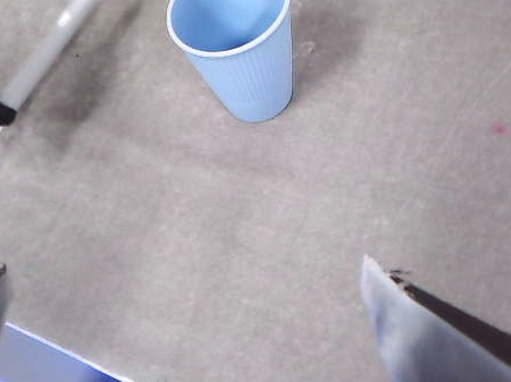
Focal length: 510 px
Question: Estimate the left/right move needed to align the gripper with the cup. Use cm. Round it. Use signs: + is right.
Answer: 3

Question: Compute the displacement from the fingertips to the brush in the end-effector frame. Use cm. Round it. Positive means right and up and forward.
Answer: -13, 3, 42

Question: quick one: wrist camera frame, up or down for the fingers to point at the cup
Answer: up

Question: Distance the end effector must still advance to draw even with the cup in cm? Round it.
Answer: 31

